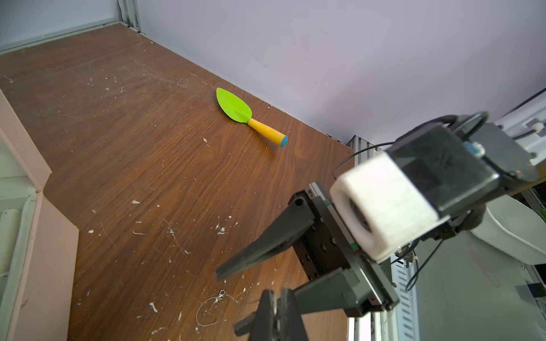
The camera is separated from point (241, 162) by 38.4 cm.
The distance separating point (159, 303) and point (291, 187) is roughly 27.0 cm.
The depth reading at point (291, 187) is 39.4 cm.
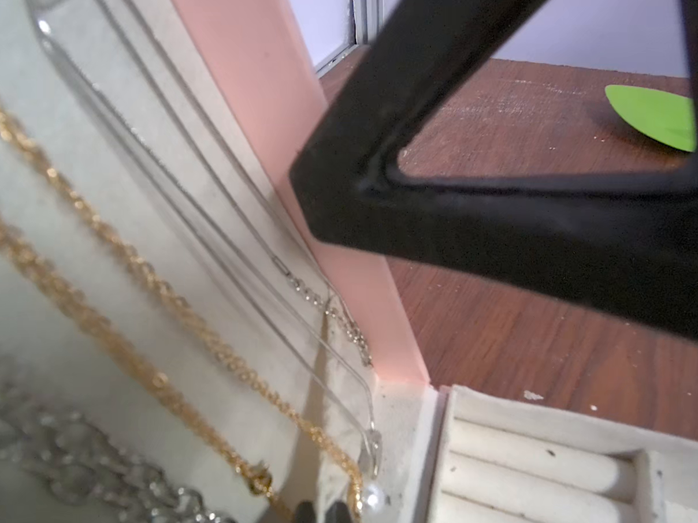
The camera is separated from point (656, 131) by 34.8 cm.
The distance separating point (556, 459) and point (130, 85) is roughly 20.6 cm.
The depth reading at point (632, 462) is 17.4 cm.
